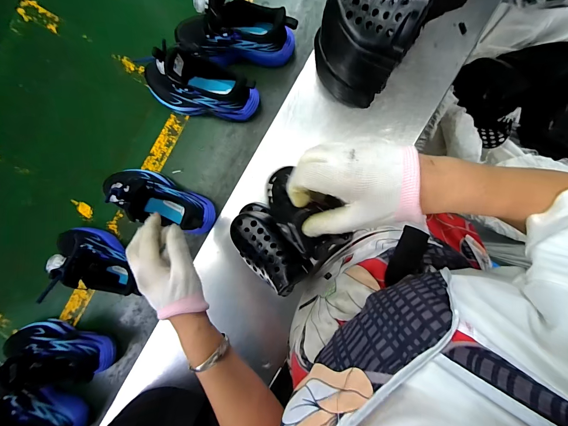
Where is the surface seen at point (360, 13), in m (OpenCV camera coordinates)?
(0.092, -0.240, 0.328)

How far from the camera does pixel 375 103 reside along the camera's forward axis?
478mm

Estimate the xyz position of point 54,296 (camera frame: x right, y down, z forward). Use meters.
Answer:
(-0.520, 0.191, 0.621)

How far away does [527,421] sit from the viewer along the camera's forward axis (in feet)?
0.461

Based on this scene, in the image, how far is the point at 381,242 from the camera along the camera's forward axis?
39.3cm

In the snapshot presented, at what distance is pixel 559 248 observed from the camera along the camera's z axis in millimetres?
202

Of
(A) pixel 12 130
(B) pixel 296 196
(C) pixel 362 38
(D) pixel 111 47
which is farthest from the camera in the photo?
(A) pixel 12 130

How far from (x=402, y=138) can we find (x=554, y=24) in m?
0.499

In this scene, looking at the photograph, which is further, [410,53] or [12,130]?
[12,130]

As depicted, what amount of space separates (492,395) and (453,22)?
0.554 metres

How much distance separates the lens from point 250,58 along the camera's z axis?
1.608ft

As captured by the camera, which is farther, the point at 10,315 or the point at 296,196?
the point at 10,315

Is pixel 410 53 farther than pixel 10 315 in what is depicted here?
No

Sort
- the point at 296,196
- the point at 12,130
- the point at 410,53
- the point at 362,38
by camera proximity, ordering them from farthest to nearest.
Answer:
the point at 12,130, the point at 410,53, the point at 362,38, the point at 296,196

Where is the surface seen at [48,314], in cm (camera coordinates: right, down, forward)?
(-53.0, 22.8, 61.5)

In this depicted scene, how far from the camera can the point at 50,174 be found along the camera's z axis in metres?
0.621

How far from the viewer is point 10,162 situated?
602 mm

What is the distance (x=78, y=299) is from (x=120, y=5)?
23.91 inches

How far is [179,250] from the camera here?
0.332 meters

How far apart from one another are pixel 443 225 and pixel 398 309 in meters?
0.275

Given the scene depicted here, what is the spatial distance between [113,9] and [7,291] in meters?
0.654

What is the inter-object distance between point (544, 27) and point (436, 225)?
0.565 meters

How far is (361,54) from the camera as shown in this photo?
370 mm
